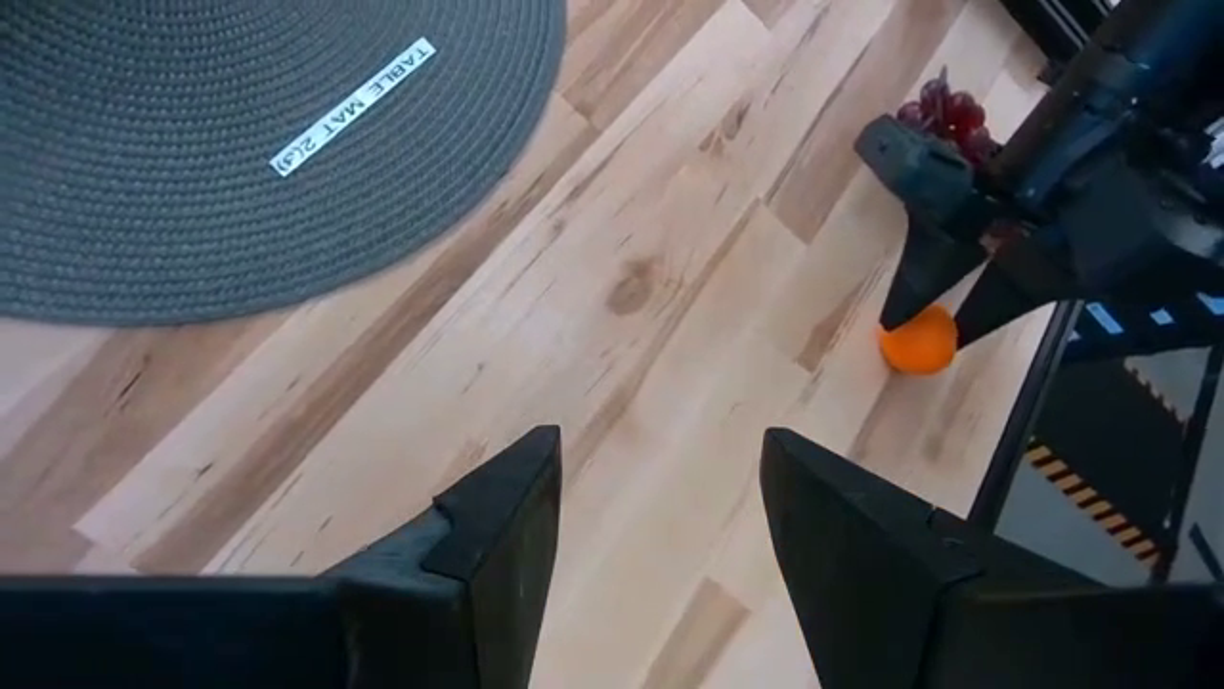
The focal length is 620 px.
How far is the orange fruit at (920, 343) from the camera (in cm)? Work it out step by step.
Real size ≈ 3.2 cm
Edge pixels: (909, 320), (934, 371)
Apparent size = √((934 - 909)² + (371 - 320)²) = 57 px
Depth = focal length · real size / apparent size = 620 · 3.2 / 57 = 34.8 cm
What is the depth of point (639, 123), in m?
0.340
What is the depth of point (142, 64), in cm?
25.5
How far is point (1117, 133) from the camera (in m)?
0.253
